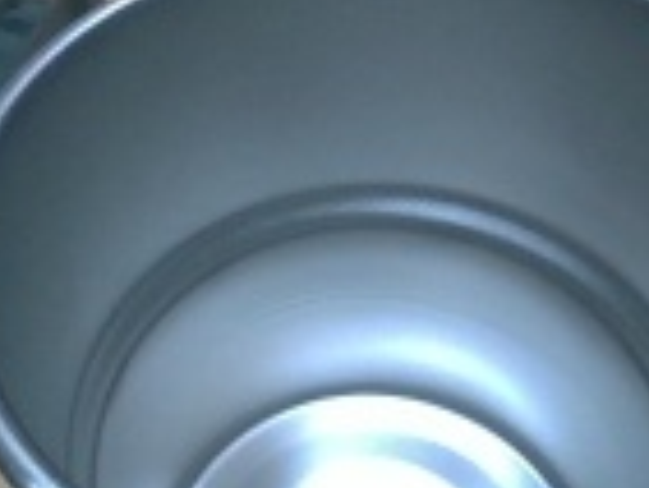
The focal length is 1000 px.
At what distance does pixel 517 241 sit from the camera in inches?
4.90

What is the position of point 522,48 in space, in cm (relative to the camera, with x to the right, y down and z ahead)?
(2.1, -2.1, 10.7)

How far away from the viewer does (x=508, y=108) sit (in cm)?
11.3

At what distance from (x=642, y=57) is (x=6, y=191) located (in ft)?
0.204

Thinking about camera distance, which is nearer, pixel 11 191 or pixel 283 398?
pixel 11 191

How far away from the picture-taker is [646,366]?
0.373ft

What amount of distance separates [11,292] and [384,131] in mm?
50

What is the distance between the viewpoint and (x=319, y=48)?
0.112 meters

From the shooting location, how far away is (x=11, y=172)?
0.089 m

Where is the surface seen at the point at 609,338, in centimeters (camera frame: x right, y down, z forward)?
(3.3, 1.1, 11.9)

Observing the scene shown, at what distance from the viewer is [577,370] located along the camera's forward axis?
125 millimetres

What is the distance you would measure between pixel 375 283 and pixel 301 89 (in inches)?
1.21

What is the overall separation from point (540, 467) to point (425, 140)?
0.149ft

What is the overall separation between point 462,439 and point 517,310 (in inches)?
0.82

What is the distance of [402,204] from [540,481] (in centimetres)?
4.0

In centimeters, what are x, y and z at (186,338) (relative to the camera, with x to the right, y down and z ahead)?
(-1.7, 1.2, 12.6)

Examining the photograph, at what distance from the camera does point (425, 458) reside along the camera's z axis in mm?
136

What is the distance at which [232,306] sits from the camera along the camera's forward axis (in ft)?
0.425

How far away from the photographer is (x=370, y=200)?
12.8cm
